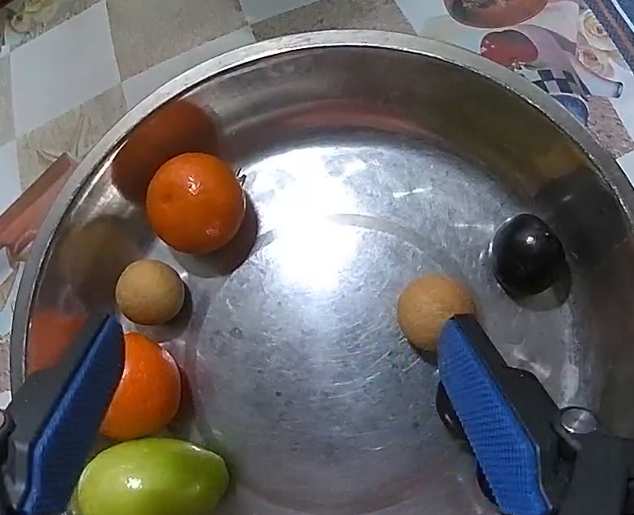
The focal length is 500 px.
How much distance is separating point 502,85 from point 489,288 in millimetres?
73

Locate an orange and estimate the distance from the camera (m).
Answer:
[197,202], 0.167 m

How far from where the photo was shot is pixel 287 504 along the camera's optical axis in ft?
0.57

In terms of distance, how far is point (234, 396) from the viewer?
183 mm

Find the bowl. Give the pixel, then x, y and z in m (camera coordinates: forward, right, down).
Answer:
(498,131), at (0.169, 0.066, -0.044)

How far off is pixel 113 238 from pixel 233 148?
6.0cm

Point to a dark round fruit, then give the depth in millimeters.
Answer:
[527, 255], 156 millimeters

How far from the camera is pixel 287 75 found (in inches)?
6.93

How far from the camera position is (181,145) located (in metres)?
0.18

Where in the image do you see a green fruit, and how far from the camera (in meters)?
[150,490], 0.145 meters

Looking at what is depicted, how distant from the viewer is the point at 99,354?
0.310ft

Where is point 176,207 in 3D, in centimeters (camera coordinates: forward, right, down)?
(16.7, -4.8, -1.7)

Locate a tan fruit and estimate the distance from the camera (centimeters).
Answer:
[150, 291], 17.3 centimeters

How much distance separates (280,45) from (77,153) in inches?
4.34

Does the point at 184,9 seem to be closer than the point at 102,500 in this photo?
No

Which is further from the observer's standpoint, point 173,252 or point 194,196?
point 173,252

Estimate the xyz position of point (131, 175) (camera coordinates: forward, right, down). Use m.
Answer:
(0.181, -0.071, -0.030)

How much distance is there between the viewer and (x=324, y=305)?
18.5cm

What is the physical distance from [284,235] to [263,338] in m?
0.04

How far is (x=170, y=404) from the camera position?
6.50 inches

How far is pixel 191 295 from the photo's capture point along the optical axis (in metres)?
0.19

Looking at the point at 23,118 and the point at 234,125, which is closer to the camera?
the point at 234,125
